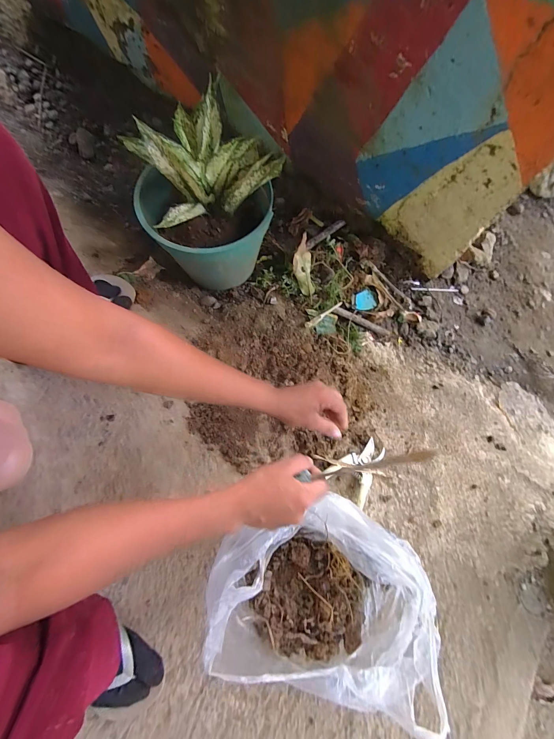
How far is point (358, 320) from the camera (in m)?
0.675
